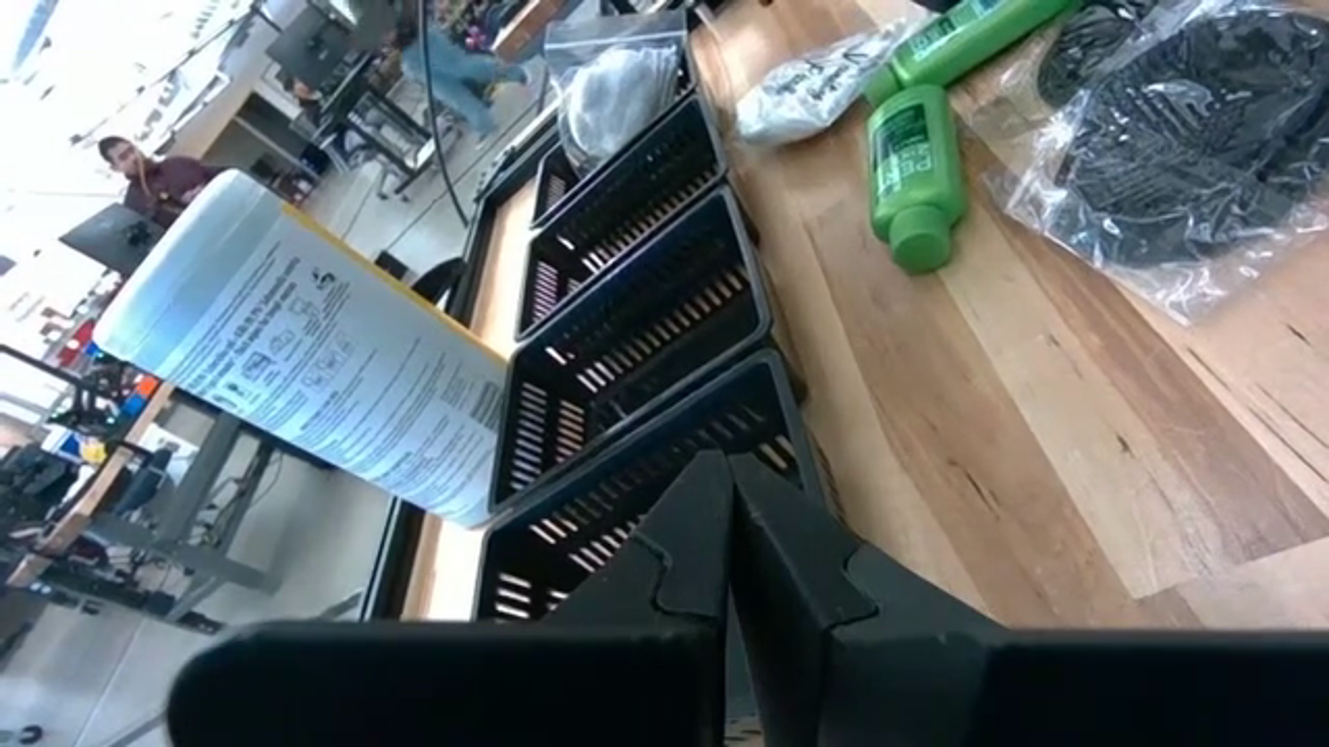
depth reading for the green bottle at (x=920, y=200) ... 26.9cm.
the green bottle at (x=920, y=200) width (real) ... 3.6cm.
